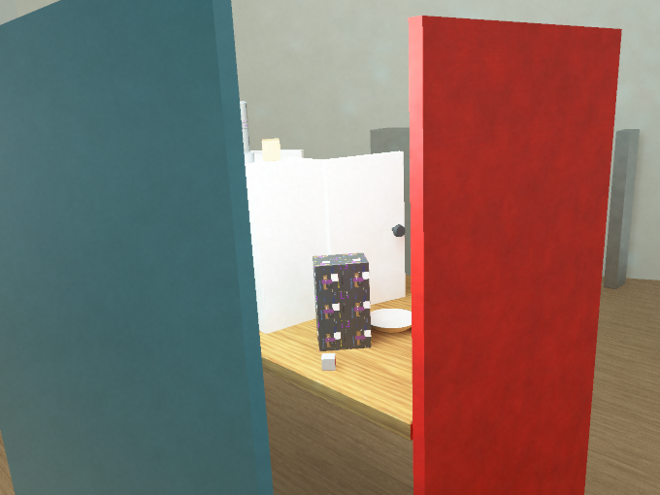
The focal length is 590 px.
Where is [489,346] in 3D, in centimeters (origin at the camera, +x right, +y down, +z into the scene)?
(24.2, 15.0, 90.0)

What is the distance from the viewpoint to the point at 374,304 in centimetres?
131.0

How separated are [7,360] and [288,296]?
72.8 centimetres

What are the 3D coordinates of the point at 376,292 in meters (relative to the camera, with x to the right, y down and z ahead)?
(0.102, 0.100, 1.306)

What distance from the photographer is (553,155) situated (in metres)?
0.950

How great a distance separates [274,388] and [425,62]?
7.527 ft

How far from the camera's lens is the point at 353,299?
106.7 centimetres

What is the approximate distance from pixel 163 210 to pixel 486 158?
438 millimetres

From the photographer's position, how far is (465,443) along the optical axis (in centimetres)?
89.4

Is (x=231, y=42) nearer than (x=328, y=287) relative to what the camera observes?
Yes

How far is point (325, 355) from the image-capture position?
40.01 inches

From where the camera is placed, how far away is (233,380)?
24.56 inches

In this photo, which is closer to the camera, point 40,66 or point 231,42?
point 231,42

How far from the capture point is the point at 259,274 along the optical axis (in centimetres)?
115.2

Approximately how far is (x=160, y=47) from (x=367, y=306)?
0.622 metres

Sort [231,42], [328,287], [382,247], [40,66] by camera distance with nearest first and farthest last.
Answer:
1. [231,42]
2. [40,66]
3. [328,287]
4. [382,247]

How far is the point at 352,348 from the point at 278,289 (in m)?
0.199

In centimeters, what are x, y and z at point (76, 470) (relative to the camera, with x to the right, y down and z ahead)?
(-50.4, 44.3, 114.6)

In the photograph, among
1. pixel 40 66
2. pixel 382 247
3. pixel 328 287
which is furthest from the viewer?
pixel 382 247

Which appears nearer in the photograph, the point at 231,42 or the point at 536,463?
the point at 231,42

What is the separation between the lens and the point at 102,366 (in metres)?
0.908

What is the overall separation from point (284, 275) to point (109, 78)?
585 millimetres

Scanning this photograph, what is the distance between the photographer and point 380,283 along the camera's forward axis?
4.289ft
